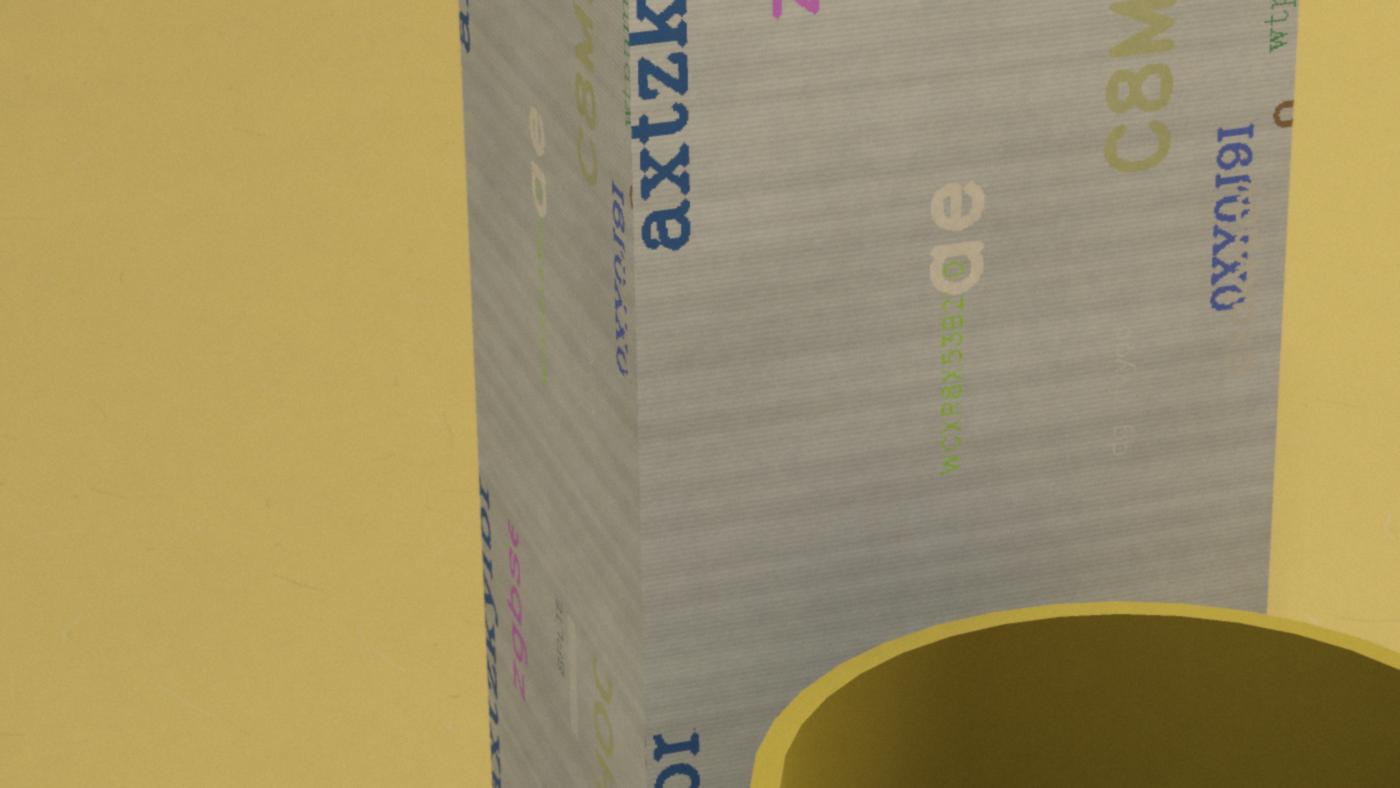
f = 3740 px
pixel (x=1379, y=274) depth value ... 30.4 in.
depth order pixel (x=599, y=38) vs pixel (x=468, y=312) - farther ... Pixel (x=468, y=312).
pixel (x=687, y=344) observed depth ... 16.0 in.
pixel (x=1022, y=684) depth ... 16.2 in.
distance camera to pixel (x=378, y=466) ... 27.3 in.
